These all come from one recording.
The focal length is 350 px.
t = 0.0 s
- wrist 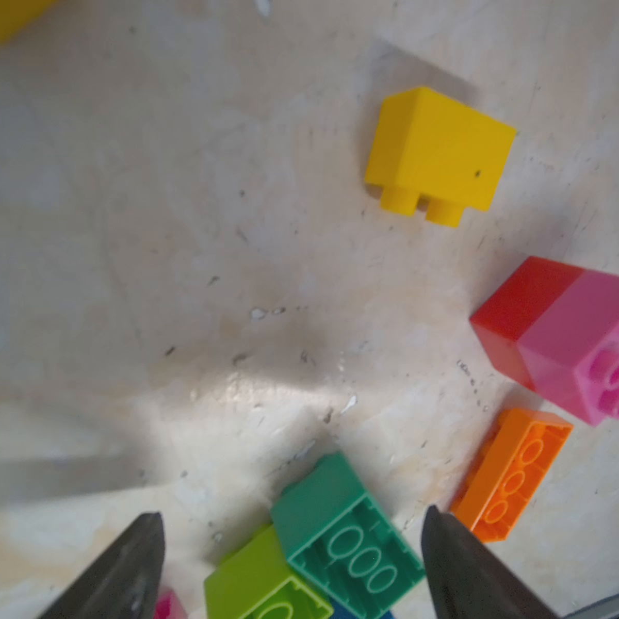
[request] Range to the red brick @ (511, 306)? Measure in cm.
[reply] 11.7 centimeters.
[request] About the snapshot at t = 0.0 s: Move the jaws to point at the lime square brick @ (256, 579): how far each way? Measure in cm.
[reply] Left: 1.0 centimeters, down: 3.3 centimeters.
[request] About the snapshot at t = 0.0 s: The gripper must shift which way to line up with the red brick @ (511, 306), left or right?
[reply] Right.
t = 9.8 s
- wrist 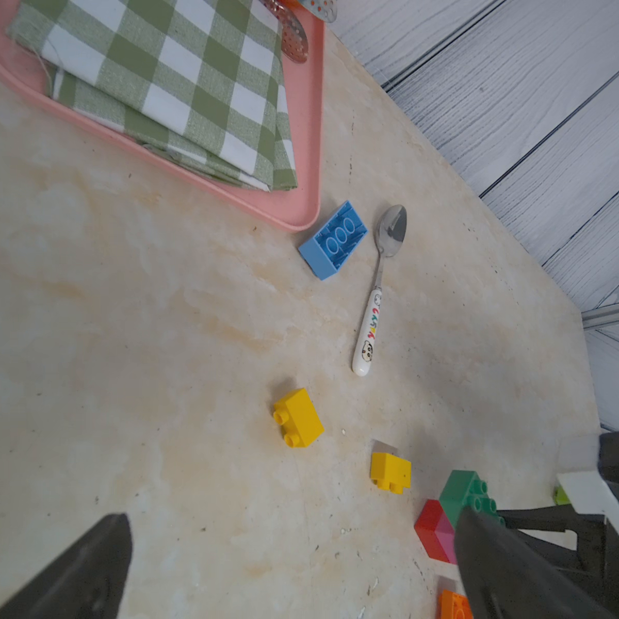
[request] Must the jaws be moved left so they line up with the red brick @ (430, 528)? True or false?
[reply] False.
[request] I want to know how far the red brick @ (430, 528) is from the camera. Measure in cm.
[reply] 28.5 centimeters.
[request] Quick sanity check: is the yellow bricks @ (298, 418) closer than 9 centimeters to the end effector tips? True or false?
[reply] False.
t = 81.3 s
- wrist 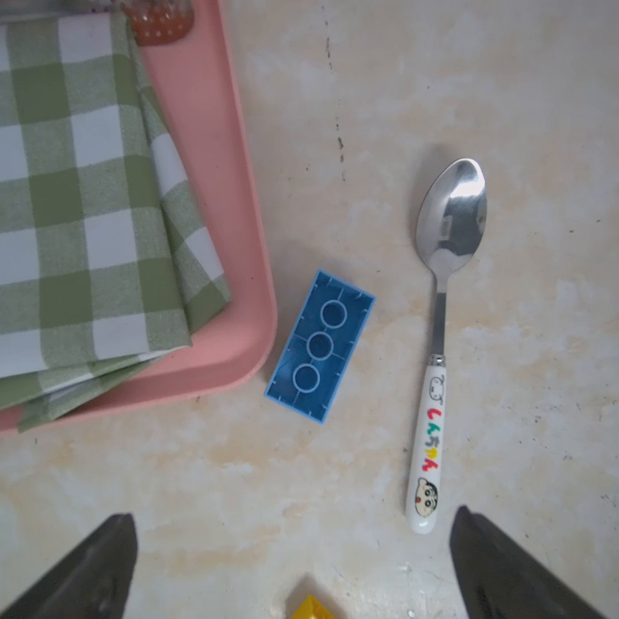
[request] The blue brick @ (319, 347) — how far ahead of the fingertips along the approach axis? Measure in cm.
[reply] 8.4 centimeters.
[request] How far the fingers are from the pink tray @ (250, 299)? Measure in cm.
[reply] 11.2 centimeters.
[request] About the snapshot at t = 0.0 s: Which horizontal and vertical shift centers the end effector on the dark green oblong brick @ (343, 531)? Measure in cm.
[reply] Right: 1.8 centimeters, down: 1.4 centimeters.
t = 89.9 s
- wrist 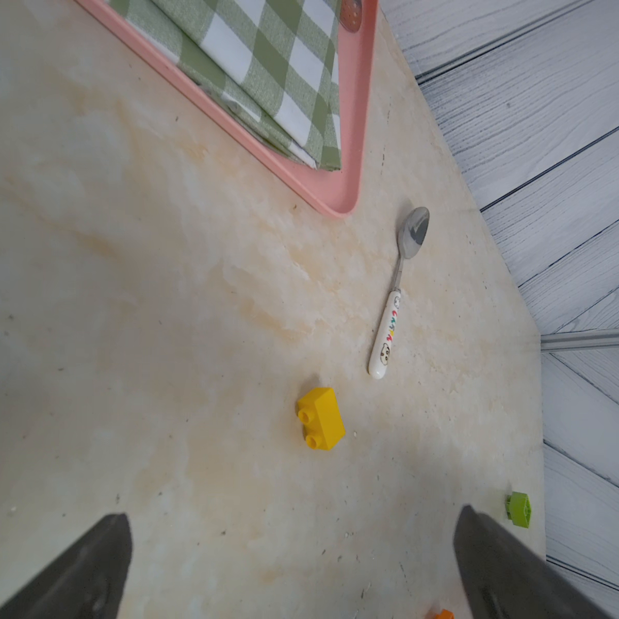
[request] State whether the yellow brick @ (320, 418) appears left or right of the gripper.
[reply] Right.
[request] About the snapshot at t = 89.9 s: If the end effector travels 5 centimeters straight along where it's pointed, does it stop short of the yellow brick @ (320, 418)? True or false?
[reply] True.
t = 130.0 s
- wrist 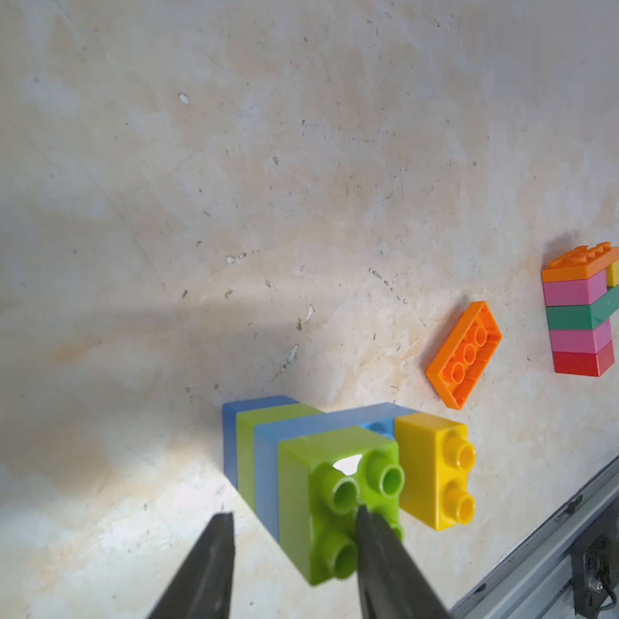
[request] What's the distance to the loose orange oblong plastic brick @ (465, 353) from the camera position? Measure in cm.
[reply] 22.8 centimeters.
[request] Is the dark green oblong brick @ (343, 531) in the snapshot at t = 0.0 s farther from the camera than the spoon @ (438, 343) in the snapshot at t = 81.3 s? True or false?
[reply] False.
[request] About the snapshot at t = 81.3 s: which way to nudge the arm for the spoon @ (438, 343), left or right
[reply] Right.
